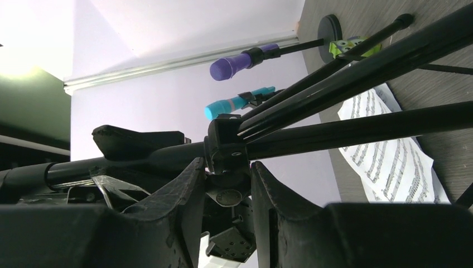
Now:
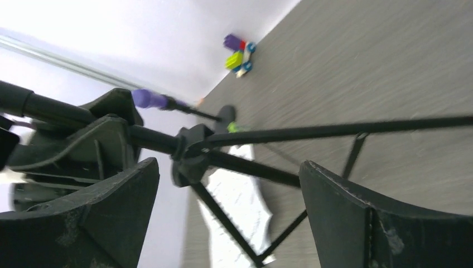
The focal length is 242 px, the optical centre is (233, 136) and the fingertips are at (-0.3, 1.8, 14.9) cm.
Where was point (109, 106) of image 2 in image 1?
[111, 148]
